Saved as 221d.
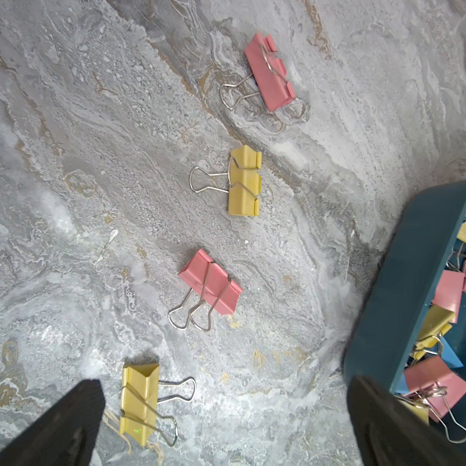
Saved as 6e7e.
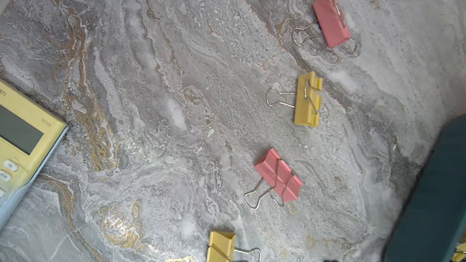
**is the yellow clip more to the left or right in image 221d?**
Left

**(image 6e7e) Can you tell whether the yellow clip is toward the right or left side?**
Right

